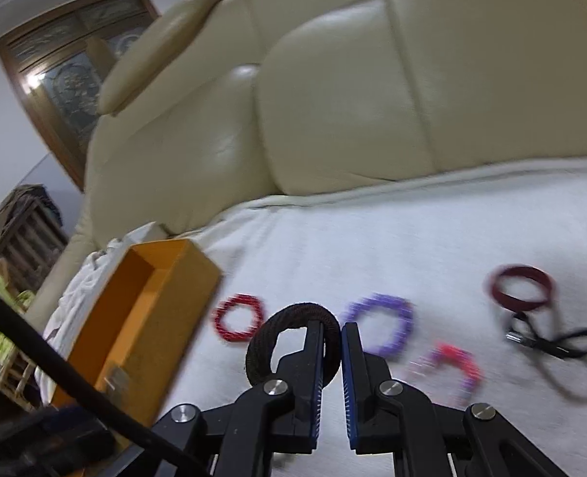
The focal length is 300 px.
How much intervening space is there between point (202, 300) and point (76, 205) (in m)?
2.764

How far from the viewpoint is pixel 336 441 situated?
0.499 ft

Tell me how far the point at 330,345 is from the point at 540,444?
13.3cm

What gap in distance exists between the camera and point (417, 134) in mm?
279

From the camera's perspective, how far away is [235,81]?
468mm

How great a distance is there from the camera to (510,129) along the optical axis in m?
0.227

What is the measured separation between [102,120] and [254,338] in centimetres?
106.8

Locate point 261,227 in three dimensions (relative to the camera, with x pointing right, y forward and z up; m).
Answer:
(-0.043, 0.399, 0.014)

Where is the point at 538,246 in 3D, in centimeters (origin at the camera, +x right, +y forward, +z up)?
(18.5, 17.1, -0.4)

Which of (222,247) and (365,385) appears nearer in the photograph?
(365,385)

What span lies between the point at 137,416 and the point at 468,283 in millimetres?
326

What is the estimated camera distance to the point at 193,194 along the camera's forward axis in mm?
502

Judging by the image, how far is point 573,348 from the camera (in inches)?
4.34

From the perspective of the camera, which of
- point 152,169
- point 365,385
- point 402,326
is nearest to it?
point 365,385

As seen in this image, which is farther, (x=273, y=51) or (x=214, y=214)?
(x=214, y=214)

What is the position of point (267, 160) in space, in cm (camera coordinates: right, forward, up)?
(-4.2, 45.1, 12.0)

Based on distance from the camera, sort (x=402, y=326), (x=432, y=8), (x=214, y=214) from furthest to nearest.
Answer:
(x=214, y=214) → (x=432, y=8) → (x=402, y=326)

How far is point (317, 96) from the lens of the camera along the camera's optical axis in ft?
1.135

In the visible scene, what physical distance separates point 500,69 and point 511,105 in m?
0.039

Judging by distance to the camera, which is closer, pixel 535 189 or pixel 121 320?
pixel 535 189

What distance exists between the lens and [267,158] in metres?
0.446

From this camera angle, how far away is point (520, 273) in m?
0.161

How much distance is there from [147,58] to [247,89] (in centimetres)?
35.4
